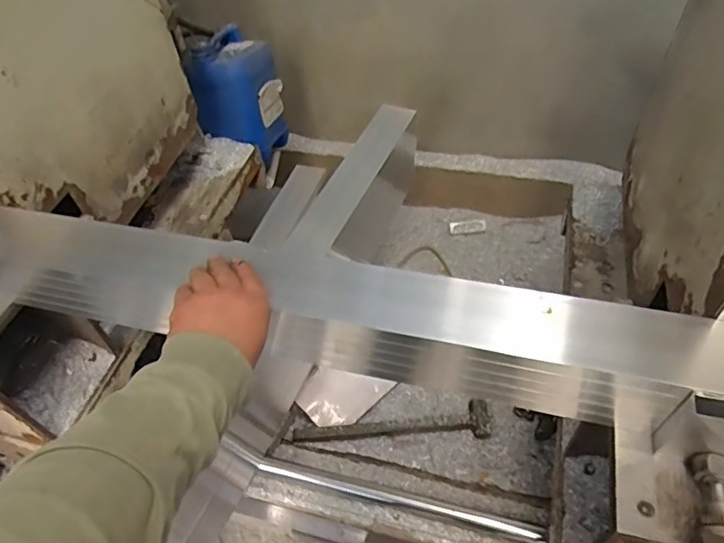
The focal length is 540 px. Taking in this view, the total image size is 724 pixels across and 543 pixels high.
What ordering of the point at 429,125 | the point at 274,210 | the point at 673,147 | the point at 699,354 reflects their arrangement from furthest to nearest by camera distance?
the point at 429,125
the point at 274,210
the point at 673,147
the point at 699,354

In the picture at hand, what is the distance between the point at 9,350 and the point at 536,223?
1.50 m

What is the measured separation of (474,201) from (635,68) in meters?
0.60

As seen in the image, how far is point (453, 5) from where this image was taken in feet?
4.99

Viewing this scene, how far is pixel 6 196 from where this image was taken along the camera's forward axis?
751 millimetres

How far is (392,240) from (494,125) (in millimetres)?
498

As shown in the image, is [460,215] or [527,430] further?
[460,215]

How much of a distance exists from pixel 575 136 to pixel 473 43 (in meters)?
0.42

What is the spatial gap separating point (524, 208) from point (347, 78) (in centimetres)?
71.2

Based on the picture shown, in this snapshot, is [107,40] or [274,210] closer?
[107,40]

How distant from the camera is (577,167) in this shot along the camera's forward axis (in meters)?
1.69

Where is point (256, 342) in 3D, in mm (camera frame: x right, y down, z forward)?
(-100, 67, 512)

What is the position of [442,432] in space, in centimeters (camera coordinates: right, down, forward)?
(15.2, 30.5, 101.9)

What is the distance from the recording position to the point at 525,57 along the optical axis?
1.58m

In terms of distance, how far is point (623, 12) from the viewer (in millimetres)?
1444

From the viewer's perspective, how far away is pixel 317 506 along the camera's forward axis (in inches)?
35.22

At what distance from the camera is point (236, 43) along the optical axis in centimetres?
130.2

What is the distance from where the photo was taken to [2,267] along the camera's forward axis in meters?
0.74

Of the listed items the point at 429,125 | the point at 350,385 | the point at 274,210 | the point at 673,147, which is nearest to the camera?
the point at 673,147

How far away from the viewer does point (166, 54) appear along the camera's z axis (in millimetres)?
991

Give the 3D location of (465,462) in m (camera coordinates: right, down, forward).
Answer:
(0.187, 0.345, 0.971)

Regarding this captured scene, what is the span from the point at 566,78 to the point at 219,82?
99.4cm

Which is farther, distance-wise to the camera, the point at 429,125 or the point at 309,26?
the point at 429,125
